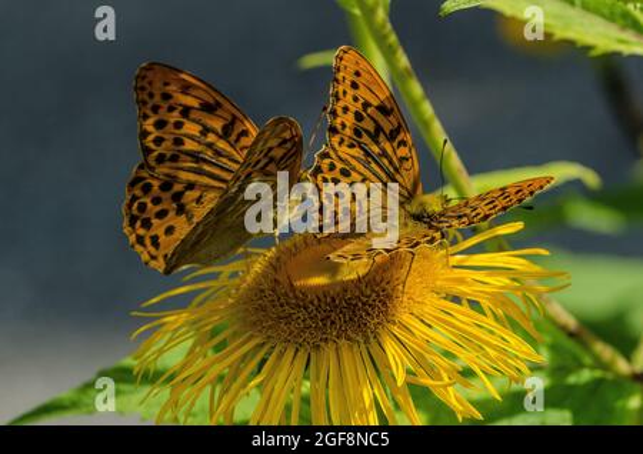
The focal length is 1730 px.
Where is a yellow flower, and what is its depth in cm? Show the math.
Position in the image: (347, 330)
Edge pixels: (137, 356), (557, 287)
Span in the image = √((557 − 137)² + (356 − 287)²) = 426 px
True span ≈ 8.7 cm
Depth = focal length × true span ÷ span in the image = 1730 × 8.7 ÷ 426 = 35.3 cm
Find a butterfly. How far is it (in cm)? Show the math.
Position in the image: (390, 160)
Edge pixels: (330, 100), (467, 226)
Span in the image = √((467 − 330)² + (226 − 100)²) = 186 px
True span ≈ 3.7 cm
Depth = focal length × true span ÷ span in the image = 1730 × 3.7 ÷ 186 = 34.4 cm
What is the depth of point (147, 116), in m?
0.366
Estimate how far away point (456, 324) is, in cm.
34.6
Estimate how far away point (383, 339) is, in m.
0.351
